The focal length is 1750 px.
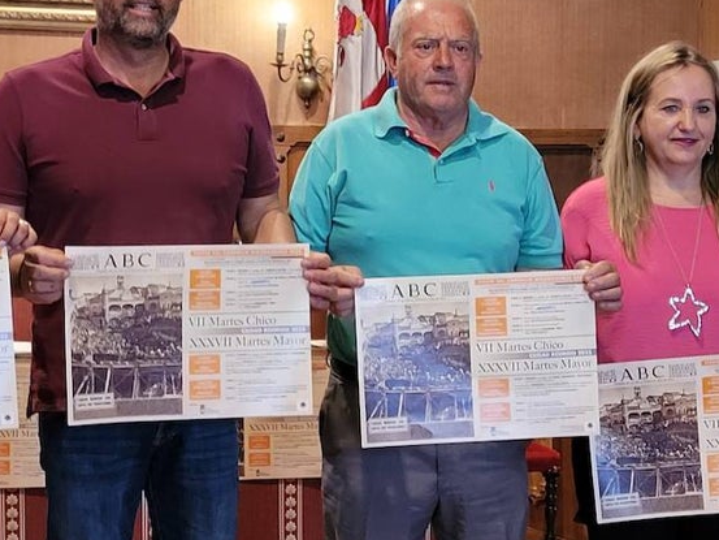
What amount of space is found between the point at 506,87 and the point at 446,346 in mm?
4310

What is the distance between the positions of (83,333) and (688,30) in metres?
5.00

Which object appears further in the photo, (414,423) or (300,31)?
(300,31)

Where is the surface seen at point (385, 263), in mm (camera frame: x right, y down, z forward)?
(45, -11, 3055)

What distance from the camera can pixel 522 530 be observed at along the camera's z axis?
10.6 ft

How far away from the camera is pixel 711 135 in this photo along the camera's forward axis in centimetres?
309

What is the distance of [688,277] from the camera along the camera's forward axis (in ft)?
10.1

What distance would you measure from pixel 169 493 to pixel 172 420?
0.14 m

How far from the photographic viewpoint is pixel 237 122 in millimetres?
2998

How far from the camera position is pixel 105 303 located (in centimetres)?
288

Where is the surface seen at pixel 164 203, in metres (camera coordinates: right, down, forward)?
(-0.32, -0.11, 2.93)

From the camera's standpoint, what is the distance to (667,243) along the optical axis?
3.06 metres

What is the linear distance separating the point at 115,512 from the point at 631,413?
916 millimetres

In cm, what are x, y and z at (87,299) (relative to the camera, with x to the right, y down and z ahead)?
(-44, 5, 286)

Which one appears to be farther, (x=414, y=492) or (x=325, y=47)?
(x=325, y=47)

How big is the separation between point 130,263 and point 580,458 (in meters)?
0.90

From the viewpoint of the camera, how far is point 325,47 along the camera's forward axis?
23.0 ft

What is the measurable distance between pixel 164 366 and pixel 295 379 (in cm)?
22

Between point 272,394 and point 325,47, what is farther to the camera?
point 325,47

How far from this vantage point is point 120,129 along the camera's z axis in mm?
2904

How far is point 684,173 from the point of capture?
312cm
